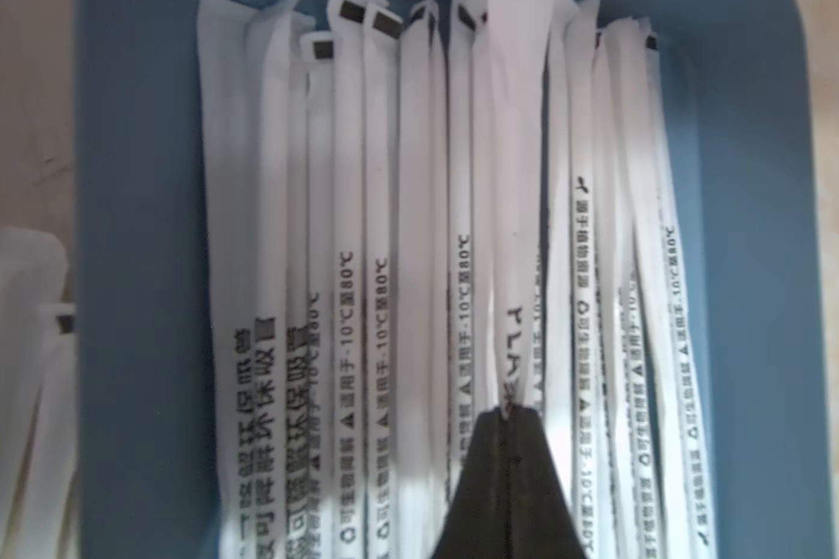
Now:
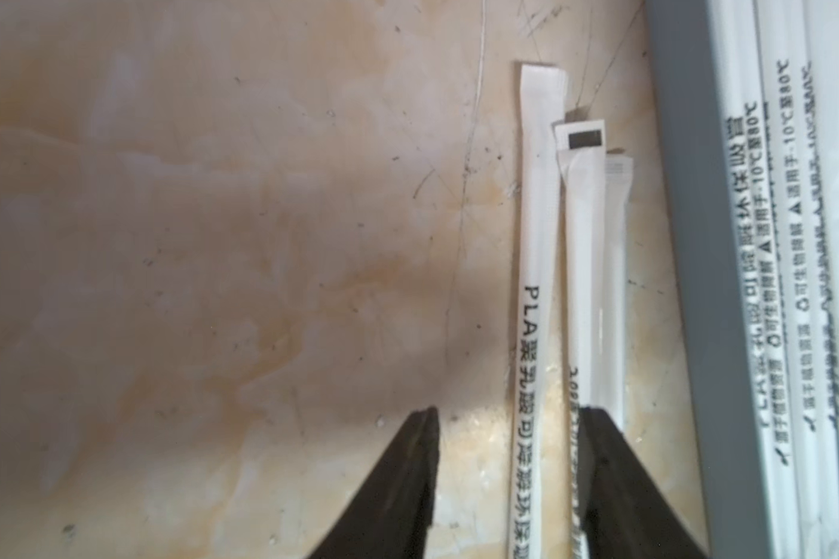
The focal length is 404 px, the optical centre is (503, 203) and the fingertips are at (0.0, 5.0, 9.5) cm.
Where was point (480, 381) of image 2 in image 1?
out of view
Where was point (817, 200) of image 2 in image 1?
[385, 407]
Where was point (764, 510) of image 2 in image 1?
out of view
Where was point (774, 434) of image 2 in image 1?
out of view
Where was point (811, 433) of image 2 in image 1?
out of view
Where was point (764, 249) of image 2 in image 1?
[311, 465]
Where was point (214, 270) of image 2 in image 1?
out of view
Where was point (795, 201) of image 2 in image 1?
[347, 412]
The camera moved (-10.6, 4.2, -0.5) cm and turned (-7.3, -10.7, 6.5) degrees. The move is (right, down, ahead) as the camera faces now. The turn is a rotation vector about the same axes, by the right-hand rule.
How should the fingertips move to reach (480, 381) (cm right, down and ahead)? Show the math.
In image 1: out of view, so can't triangulate
Depth ≈ 12.7 cm
Right of the camera ≈ -0.7 cm
Down from the camera ≈ 5.2 cm
Offset = (right, down, depth) − fingertips = (-0.7, 5.2, 12.7) − (0.0, 5.0, 9.5) = (-0.7, 0.2, 3.2) cm
Between the fingers? no
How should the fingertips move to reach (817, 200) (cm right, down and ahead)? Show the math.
In image 1: (385, 407)
Lens distortion: small
Without the rotation = (385, 407) rotated by (7.3, 10.7, -6.5) degrees = (486, 348)
Shift in x = 486 − 817 = -331 px
Pixels from centre = 486 − 503 = -17 px
Depth = (focal length × move right − pixels from centre × move ahead) / shift = (404 × (-10.6) − (-17) × (-0.5)) / (-331) = (-4282.4 − 8.5) / (-331) = -4290.9 / (-331) = 13.0 cm
Right of the camera = (x − centre x) × depth / focal length = (817 − 503) × 13.0 / 404 = 10.1 cm
Down from the camera = (y − centre y) × depth / focal length = (200 − 203) × 13.0 / 404 = -0.1 cm
Offset = (right, down, depth) − fingertips = (10.1, -0.1, 13.0) − (0.0, 5.0, 9.5) = (10.1, -5.1, 3.5) cm
Between the fingers? no
